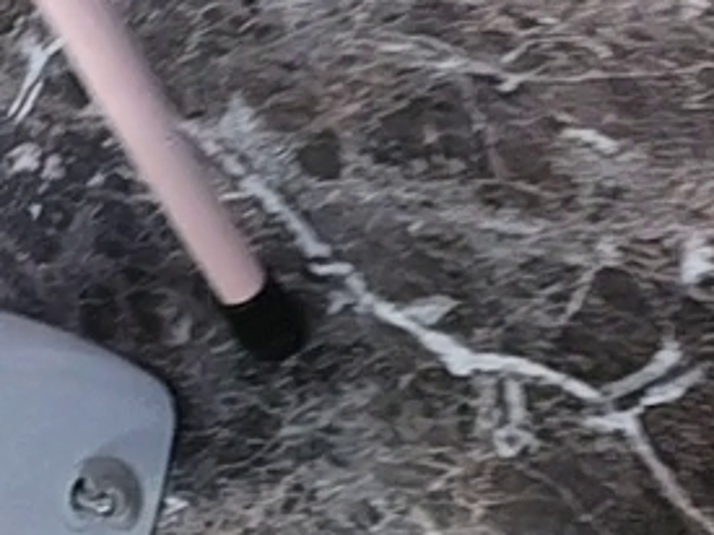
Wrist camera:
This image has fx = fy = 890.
Say the depth of pixel [183, 299]. Use a full sentence. Answer: Relative to the camera, pixel [183, 299] sits at a depth of 0.264 m.
Say the depth of the stand leg near [105, 55]. Use a full sentence. Answer: Relative to the camera, the stand leg near [105, 55] sits at a depth of 0.176 m.
Say the depth of pixel [144, 159]. Use a full sentence. Answer: Relative to the camera, pixel [144, 159] sits at a depth of 0.196 m.
Say the depth of pixel [650, 323]. Use a full sentence. Answer: Relative to the camera, pixel [650, 323] sits at a depth of 0.229 m.
Say the depth of pixel [523, 427]. Use a full sentence. Answer: Relative to the camera, pixel [523, 427] sits at a depth of 0.228 m.
Say the depth of pixel [190, 338]. Use a full sentence. Answer: Relative to the camera, pixel [190, 338] sits at a depth of 0.260 m.
From where this photo was taken, how far away is pixel [489, 286]? Use a full sentence. Answer: The range from the camera to pixel [489, 286] is 0.243 m.
